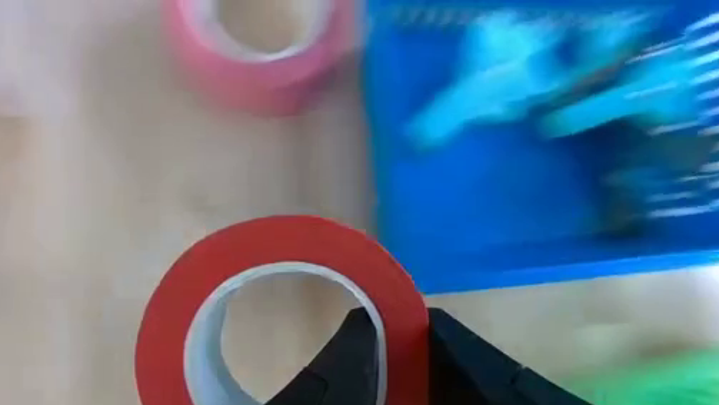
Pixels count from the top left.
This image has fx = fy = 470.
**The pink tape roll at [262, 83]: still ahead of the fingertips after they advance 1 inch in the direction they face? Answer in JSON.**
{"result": true}

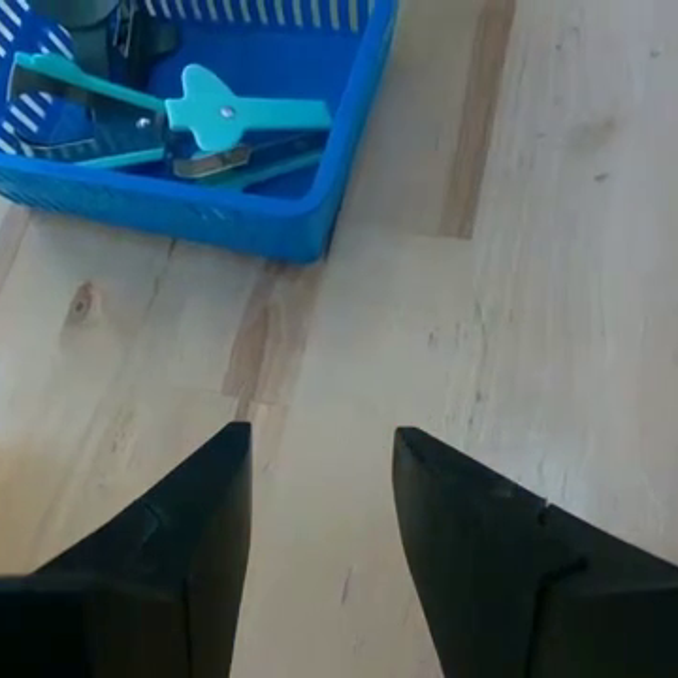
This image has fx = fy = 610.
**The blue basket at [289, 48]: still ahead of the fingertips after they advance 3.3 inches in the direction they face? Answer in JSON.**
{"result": true}

